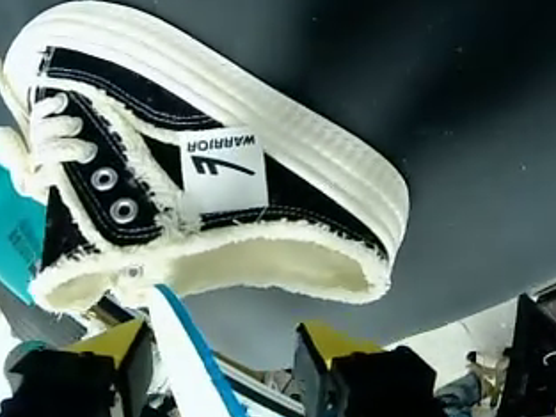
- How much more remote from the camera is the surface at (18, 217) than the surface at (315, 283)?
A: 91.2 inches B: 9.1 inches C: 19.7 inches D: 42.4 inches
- B
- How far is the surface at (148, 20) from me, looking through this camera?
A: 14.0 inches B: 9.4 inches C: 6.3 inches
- C
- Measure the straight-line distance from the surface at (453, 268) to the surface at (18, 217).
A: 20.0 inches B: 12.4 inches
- A
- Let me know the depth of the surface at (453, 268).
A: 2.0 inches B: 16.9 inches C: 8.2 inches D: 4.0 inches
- C
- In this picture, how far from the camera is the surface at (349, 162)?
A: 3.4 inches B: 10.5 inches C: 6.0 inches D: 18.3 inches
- C
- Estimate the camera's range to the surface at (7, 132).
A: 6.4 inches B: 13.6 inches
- A
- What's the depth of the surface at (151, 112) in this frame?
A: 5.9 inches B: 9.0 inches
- A
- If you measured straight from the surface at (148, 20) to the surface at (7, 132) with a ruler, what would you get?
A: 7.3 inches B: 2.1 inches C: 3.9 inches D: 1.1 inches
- C
